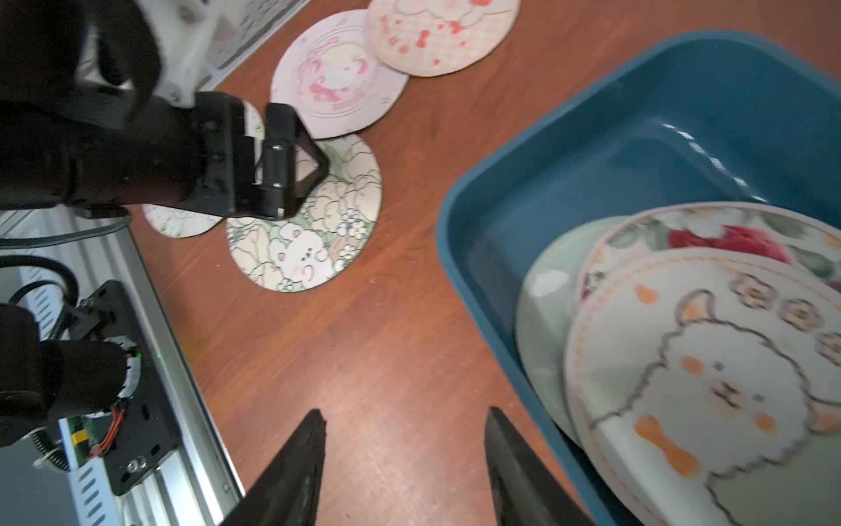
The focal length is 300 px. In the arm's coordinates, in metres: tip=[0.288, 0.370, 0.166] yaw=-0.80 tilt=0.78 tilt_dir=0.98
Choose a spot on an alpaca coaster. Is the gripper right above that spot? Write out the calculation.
Alpaca coaster: pixel (709, 387)
Where the gripper would land: (446, 384)
Offset right in the image ≈ 0.158 m
Offset up in the image ≈ 0.004 m
Image right, in the arm's axes = (cos(yaw), sin(yaw)) = (cos(-0.80), sin(-0.80)) = (0.697, -0.717)
Image up, in the arm's axes = (-sin(yaw), cos(yaw)) = (0.717, 0.697)
Move = offset right · image right + offset up · image up = 0.158 · (0.697, -0.717) + 0.004 · (0.717, 0.697) = (0.113, -0.110) m
New position = tip + move = (0.288, 0.370) + (0.113, -0.110) = (0.401, 0.260) m
Distance to move = √(0.113² + (-0.110)²) = 0.158 m
Lined up (within 0.02 m)? 0.158 ≥ 0.02, so no
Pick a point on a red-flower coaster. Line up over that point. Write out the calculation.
Red-flower coaster: pixel (728, 237)
Where the gripper would land: (446, 384)
Offset right in the image ≈ 0.193 m
Offset up in the image ≈ 0.091 m
Image right, in the arm's axes = (cos(yaw), sin(yaw)) = (cos(-0.80), sin(-0.80)) = (0.697, -0.717)
Image up, in the arm's axes = (-sin(yaw), cos(yaw)) = (0.717, 0.697)
Move = offset right · image right + offset up · image up = 0.193 · (0.697, -0.717) + 0.091 · (0.717, 0.697) = (0.200, -0.075) m
New position = tip + move = (0.288, 0.370) + (0.200, -0.075) = (0.488, 0.295) m
Distance to move = √(0.200² + (-0.075)²) = 0.214 m
Lined up before the move (within 0.02 m)? 0.214 ≥ 0.02, so no
